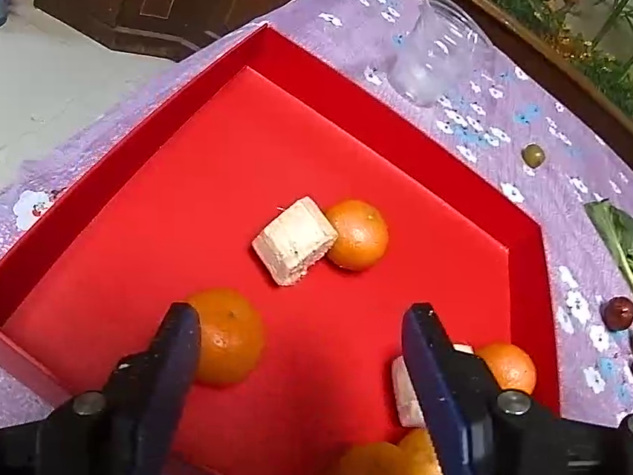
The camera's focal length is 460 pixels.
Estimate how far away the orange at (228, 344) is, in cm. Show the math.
Real span ≈ 3.2 cm
Edge pixels: (221, 287), (233, 383)
Span in the image = √((233 − 221)² + (383 − 287)²) = 97 px
Depth = focal length × real span ÷ span in the image = 460 × 3.2 ÷ 97 = 15.2 cm
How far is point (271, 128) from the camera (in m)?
0.260
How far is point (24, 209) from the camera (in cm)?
16.2
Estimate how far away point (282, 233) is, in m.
0.180
